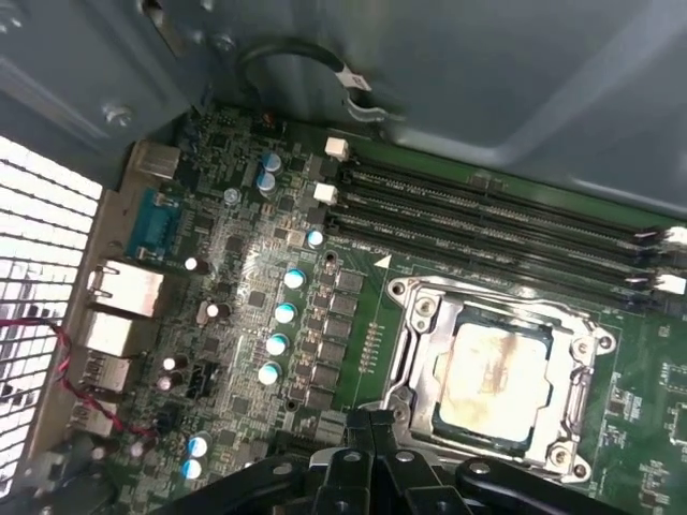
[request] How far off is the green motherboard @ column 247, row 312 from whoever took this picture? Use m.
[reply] 0.186 meters
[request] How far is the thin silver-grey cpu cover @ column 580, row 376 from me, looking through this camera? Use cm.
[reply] 17.9 centimeters
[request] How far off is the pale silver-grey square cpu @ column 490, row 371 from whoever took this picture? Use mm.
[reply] 177 millimeters
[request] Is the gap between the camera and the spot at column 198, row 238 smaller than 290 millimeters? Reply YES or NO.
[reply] YES
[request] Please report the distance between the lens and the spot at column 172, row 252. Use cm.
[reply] 18.7 centimeters
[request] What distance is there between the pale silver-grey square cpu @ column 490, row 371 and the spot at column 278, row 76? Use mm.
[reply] 145 millimeters
